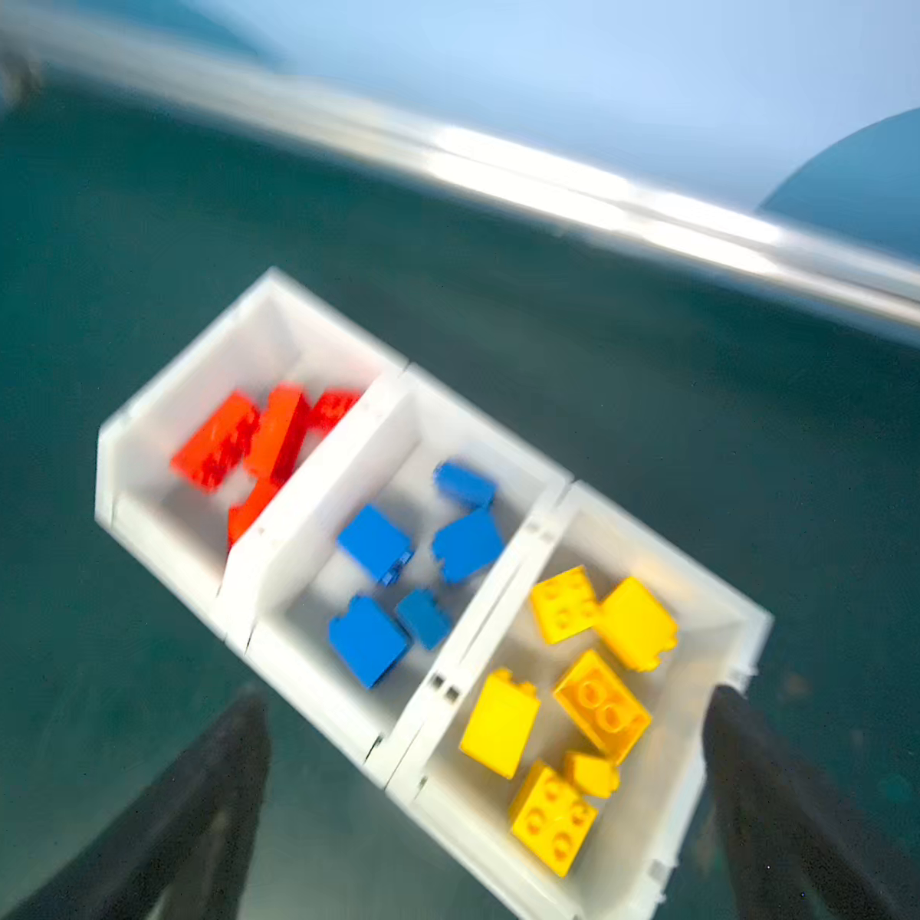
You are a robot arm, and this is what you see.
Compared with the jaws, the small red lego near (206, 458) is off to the left.
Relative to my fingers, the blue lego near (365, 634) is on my left.
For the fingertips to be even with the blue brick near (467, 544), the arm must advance eight inches.
